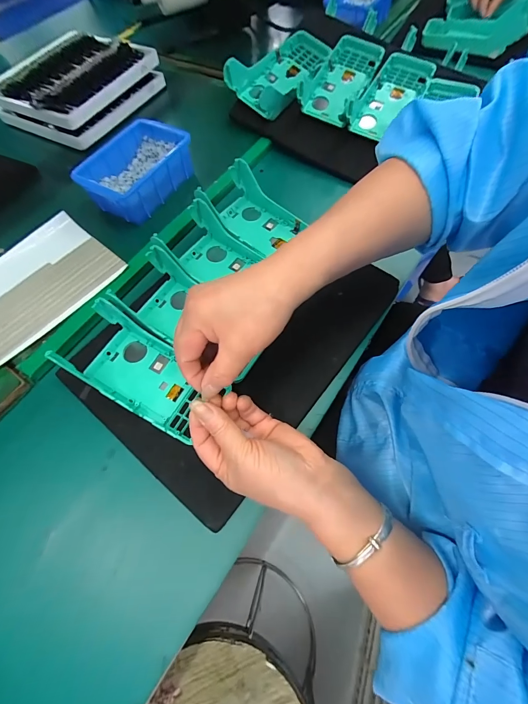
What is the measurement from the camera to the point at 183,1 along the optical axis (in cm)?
59.6

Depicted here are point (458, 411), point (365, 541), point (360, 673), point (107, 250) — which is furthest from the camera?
point (360, 673)

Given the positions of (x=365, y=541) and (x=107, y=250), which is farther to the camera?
(x=107, y=250)

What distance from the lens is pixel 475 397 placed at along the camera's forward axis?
6.28 inches

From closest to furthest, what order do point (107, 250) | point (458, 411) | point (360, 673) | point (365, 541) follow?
1. point (458, 411)
2. point (365, 541)
3. point (107, 250)
4. point (360, 673)

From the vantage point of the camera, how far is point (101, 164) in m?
0.434

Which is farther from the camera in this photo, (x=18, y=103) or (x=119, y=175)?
(x=18, y=103)

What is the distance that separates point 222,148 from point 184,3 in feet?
0.999

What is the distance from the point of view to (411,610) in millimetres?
219

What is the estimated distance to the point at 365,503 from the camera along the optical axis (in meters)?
0.240

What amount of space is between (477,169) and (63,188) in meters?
0.553

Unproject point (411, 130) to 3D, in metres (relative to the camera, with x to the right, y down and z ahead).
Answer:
(0.122, -0.183, 0.256)

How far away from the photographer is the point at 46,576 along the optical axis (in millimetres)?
335

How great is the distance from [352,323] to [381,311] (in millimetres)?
42

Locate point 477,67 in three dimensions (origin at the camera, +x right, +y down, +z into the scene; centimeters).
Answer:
(39.8, -53.0, 57.7)

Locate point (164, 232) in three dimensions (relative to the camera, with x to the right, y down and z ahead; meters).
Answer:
(-0.136, -0.163, 0.425)

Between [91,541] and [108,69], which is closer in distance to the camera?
[91,541]

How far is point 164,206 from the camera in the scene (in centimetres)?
44.6

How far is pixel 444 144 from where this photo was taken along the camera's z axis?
230 millimetres

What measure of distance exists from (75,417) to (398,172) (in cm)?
42.1

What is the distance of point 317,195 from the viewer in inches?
18.83

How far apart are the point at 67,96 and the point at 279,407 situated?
1.919 feet

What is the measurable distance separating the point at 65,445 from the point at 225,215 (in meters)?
0.357
